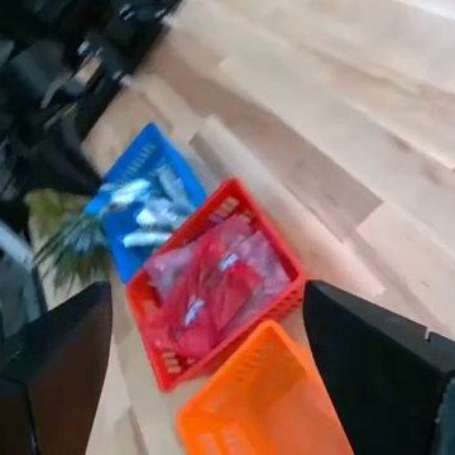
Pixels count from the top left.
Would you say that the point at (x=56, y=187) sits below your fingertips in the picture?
No.
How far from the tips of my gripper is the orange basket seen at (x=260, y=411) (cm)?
The fingertips are 25.2 centimeters from the orange basket seen at (x=260, y=411).
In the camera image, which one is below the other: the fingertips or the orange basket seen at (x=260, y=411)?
The orange basket seen at (x=260, y=411) appears below the fingertips in the camera image.
